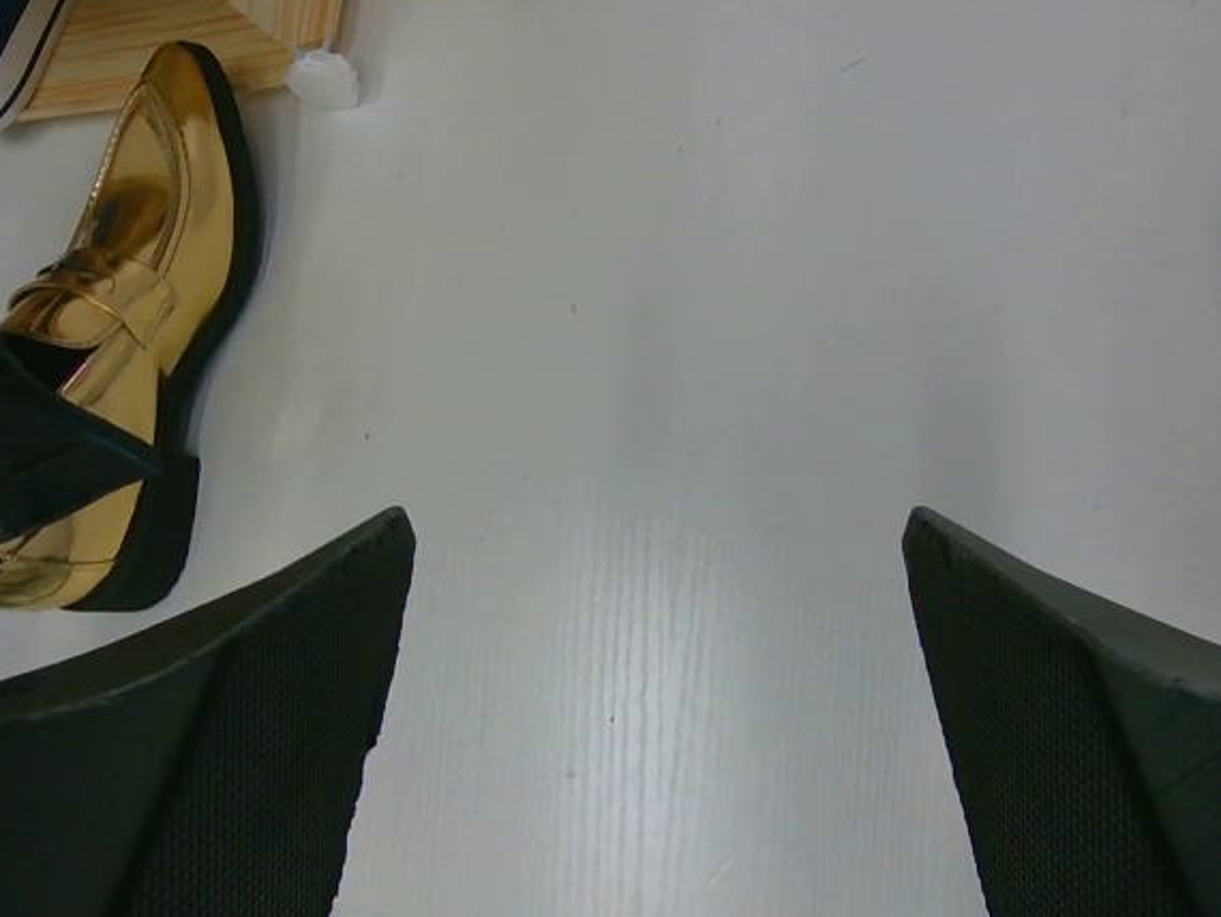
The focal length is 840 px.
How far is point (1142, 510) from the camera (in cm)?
29.1
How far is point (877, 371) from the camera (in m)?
0.331
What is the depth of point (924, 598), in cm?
13.7
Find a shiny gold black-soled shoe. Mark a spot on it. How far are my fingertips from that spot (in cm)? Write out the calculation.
Where the fingertips would meet: at (653, 526), depth ≈ 14.9 cm
Shiny gold black-soled shoe: at (99, 354), depth ≈ 39.0 cm
Ahead = object depth - fingertip depth = 39.0 - 14.9 = 24.1 cm
Right of the fingertips ≈ -26.3 cm
Down from the fingertips ≈ -4.6 cm
Distance = sqrt(ahead^2 + right^2 + down^2) = sqrt(24.1^2 + (-26.3)^2 + (-4.6)^2) = 36.0 cm
